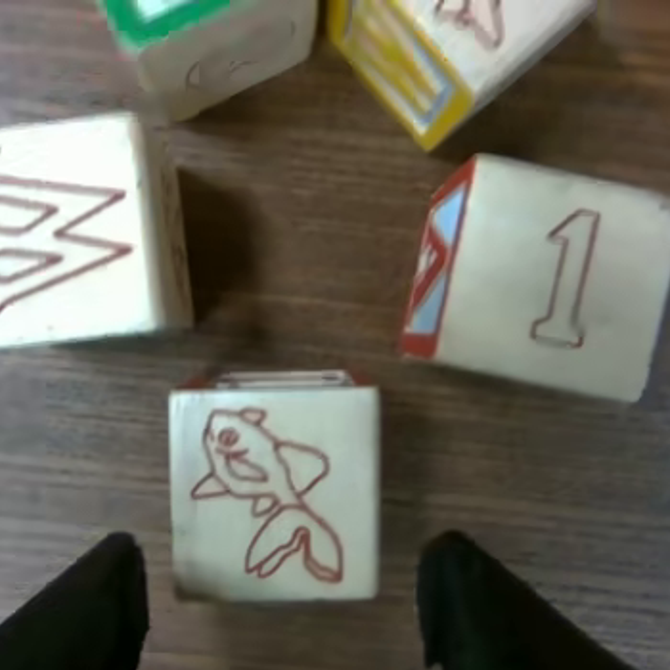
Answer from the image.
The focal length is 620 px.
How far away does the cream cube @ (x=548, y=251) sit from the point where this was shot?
approx. 3.4in
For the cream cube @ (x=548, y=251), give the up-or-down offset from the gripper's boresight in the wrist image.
1.8in up
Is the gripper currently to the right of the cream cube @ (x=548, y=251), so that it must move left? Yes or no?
no
